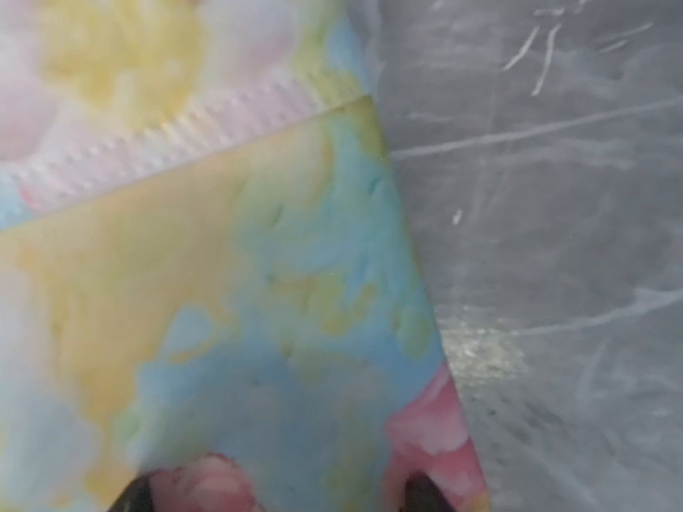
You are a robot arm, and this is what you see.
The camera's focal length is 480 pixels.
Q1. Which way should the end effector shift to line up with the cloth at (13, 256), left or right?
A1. left

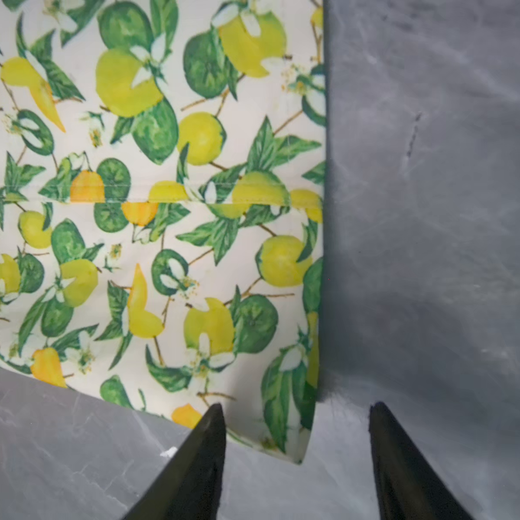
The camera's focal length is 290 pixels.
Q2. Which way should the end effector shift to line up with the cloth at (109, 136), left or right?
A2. left

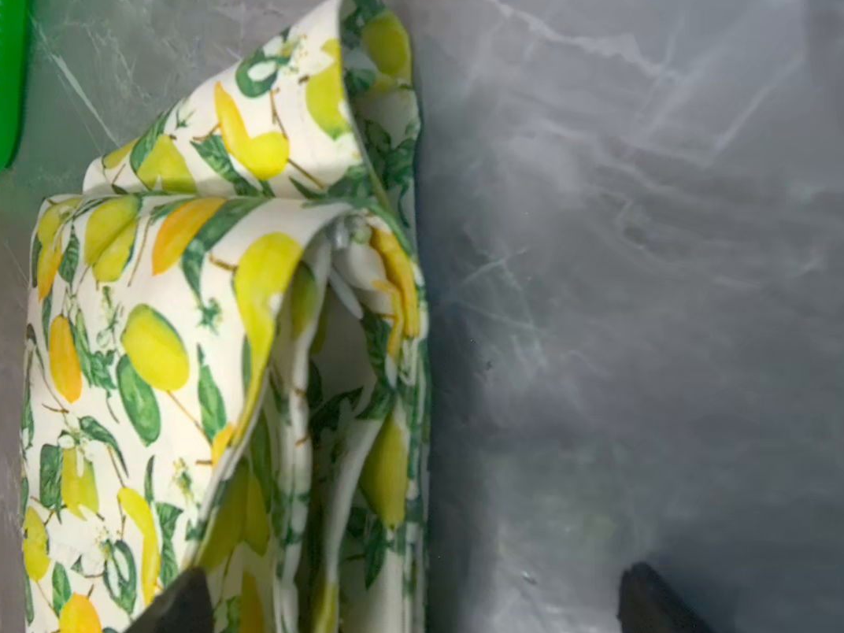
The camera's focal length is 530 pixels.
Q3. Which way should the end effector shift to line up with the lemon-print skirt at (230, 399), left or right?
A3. left

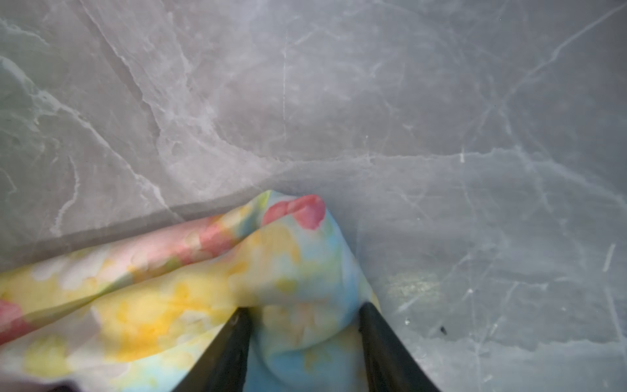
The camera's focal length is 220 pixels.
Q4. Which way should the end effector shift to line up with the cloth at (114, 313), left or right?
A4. left

